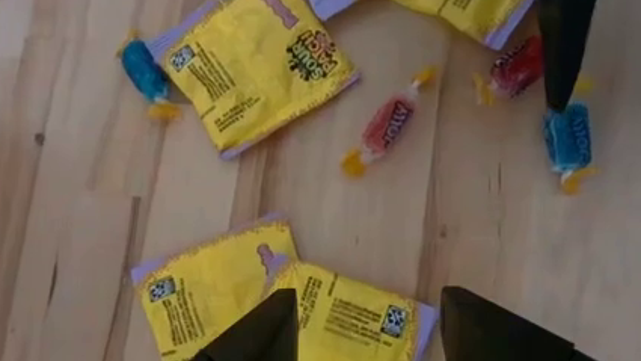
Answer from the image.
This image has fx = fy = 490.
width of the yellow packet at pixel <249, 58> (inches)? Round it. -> I'd put it at 3 in.
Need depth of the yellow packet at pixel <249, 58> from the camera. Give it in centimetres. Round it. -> Around 23 cm.
